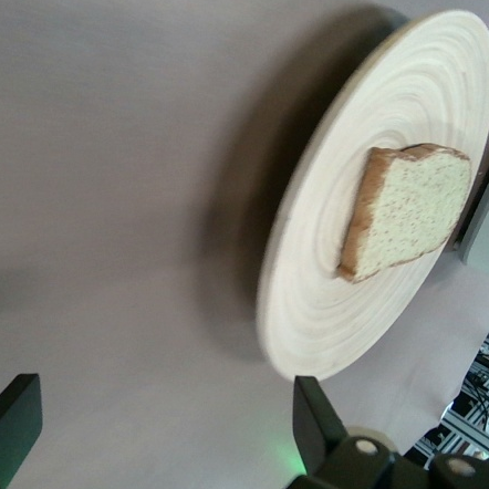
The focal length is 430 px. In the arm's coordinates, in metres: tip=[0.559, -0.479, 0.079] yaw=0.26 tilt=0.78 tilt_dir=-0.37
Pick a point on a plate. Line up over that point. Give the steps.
Plate: pixel (389, 102)
Spot straight below the gripper: (68, 295)
Gap right in the picture ≈ 0.249 m
Gap up in the picture ≈ 0.065 m
Picture right, in the arm's axes = (cos(yaw), sin(yaw)) = (cos(0.26), sin(0.26)) = (0.966, 0.257)
Picture up, in the arm's axes = (-sin(yaw), cos(yaw)) = (-0.257, 0.966)
Move = gap right * picture right + gap up * picture up = 0.249 * (0.966, 0.257) + 0.065 * (-0.257, 0.966) = (0.224, 0.127) m
New position = tip + move = (0.559, -0.479) + (0.224, 0.127) = (0.783, -0.352) m
Distance to move = sqrt(0.224^2 + 0.127^2) = 0.257 m
Lined up before the move (within 0.02 m)? 0.257 >= 0.02, so no
